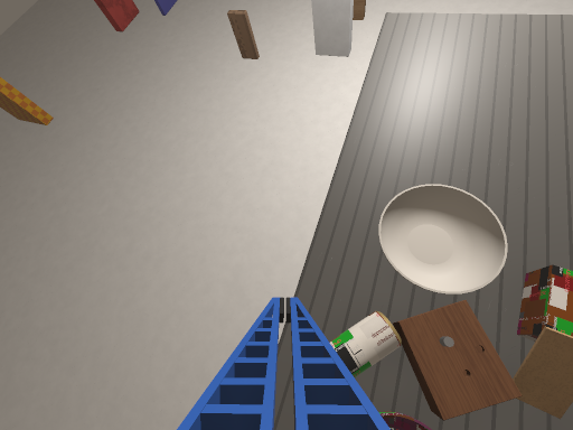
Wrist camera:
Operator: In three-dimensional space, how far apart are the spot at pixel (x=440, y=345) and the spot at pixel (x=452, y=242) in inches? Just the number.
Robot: 7
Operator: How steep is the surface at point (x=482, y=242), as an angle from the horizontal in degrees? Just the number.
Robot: 46
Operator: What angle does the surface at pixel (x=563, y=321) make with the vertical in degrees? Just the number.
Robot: 90
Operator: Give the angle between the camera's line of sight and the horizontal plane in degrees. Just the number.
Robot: 63
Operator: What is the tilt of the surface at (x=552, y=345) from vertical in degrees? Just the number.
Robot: 54
